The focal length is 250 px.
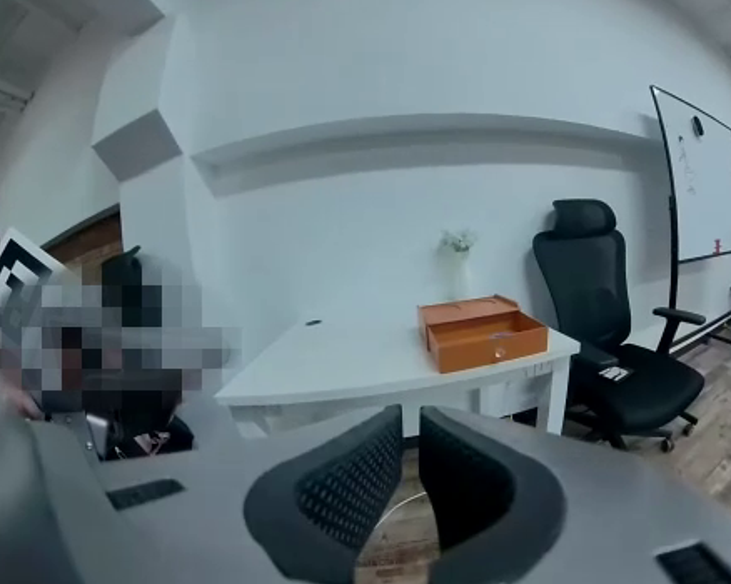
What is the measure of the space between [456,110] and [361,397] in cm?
100.9

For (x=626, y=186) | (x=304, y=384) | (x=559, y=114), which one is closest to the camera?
(x=304, y=384)

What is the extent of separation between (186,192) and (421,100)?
38.30 inches

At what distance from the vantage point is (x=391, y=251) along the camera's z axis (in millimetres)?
1047

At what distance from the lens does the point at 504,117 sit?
790mm

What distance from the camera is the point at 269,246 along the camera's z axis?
1071 millimetres

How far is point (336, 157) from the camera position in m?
0.990

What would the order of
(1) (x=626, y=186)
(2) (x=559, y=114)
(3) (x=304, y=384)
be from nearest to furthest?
(3) (x=304, y=384)
(2) (x=559, y=114)
(1) (x=626, y=186)

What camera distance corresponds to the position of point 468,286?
3.055 feet

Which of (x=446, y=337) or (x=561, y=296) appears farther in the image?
(x=561, y=296)

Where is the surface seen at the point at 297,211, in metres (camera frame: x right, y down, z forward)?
(-0.292, -0.339, 1.038)

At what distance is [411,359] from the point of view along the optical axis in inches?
22.06

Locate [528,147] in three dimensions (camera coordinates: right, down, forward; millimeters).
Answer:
(748, -688, 922)

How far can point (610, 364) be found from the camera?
1.690 ft

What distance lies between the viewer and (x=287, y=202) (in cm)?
103.4

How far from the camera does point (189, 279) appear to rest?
90.7cm

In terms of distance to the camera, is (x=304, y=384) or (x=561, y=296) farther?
(x=561, y=296)

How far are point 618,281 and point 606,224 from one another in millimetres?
287

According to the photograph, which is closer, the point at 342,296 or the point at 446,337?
the point at 446,337

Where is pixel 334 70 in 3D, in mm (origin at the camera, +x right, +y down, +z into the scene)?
(-151, -846, 785)

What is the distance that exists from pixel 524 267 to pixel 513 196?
34.4 cm

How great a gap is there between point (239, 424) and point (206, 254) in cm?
73.0

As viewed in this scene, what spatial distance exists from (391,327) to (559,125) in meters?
1.171
